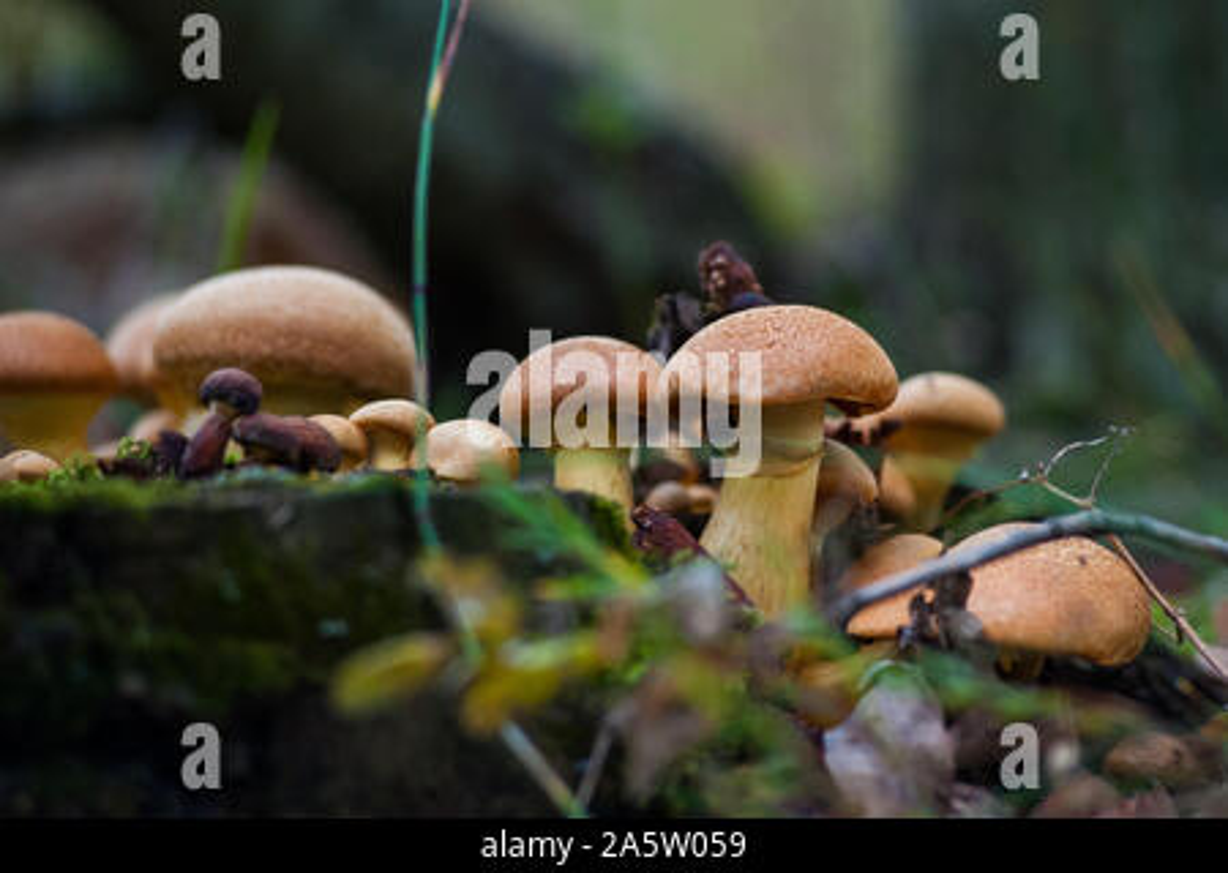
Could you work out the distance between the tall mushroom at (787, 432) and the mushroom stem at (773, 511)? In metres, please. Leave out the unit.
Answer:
0.028
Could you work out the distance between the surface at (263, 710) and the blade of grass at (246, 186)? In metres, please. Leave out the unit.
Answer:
0.305
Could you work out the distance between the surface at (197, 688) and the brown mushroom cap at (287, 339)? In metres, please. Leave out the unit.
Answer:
0.155
